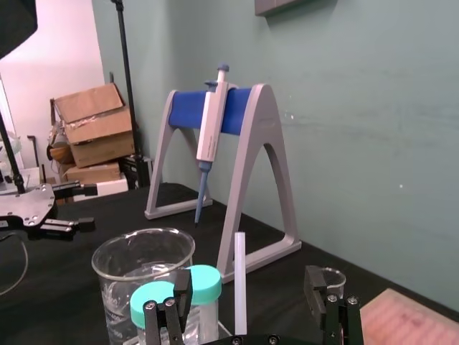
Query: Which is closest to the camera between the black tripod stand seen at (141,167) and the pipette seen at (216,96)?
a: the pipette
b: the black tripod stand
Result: a
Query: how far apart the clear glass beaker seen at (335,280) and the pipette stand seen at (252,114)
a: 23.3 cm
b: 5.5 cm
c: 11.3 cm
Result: a
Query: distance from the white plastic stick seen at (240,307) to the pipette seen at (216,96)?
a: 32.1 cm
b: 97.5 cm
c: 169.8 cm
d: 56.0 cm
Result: a
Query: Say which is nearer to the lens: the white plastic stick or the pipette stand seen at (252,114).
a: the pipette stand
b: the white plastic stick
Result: b
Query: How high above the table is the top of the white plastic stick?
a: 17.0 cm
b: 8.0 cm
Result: a
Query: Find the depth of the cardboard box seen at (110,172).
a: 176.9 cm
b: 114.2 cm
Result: a
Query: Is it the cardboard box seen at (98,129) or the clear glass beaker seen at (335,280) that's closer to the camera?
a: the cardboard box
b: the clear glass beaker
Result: b
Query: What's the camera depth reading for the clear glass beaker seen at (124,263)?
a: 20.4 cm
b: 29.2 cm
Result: b
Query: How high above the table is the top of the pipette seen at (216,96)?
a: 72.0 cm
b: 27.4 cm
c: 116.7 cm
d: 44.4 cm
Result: b
